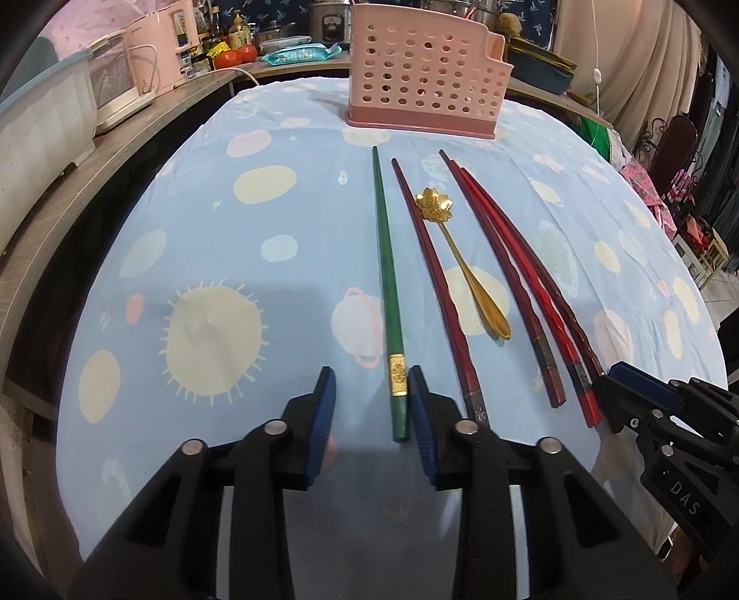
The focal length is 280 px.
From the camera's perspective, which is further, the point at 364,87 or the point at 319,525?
the point at 364,87

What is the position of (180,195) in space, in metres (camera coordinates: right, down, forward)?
(-0.169, -0.093, 0.200)

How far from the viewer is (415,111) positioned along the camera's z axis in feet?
0.849

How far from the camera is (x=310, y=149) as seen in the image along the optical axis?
0.773 ft

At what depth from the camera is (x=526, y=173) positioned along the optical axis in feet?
0.786

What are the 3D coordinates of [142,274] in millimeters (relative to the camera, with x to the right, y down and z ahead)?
(-161, -18, 152)

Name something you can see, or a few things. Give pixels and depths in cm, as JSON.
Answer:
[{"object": "green chopstick", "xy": [388, 286], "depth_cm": 15.4}]

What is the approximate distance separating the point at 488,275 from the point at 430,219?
56 millimetres

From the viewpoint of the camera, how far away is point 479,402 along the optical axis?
11.9cm

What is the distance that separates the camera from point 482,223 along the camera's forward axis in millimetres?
188

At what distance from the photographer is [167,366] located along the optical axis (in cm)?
12.1

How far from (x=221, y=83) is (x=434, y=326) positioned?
59.1cm

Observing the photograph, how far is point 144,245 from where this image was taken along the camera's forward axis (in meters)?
0.168

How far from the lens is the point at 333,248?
0.169m

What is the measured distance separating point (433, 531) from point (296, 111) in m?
0.415

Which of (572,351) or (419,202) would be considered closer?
(572,351)

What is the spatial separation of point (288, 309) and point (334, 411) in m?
0.059

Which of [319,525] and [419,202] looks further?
[419,202]
